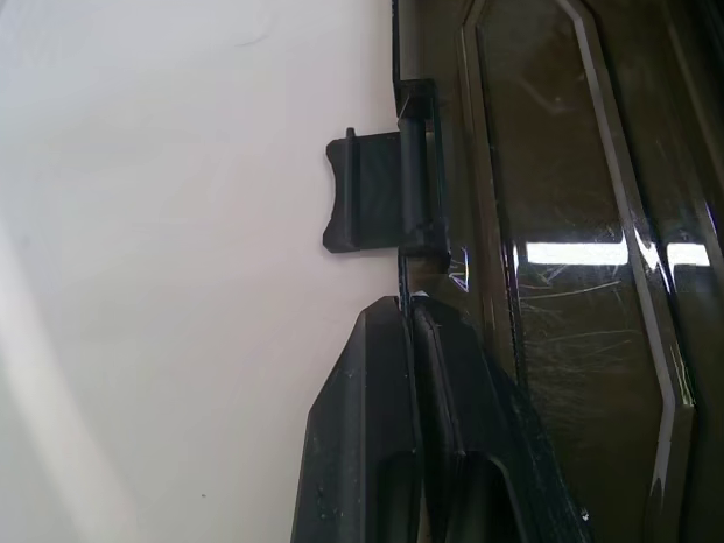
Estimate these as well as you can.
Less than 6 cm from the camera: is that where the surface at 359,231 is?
no
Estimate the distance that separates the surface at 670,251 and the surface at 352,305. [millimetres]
They're about 70 mm apart.
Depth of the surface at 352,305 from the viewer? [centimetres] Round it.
Roughly 11 cm.
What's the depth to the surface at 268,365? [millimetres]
Roughly 106 mm.
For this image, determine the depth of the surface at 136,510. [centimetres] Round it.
Maybe 10 cm.
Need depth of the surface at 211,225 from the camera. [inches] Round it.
It's 5 in away.
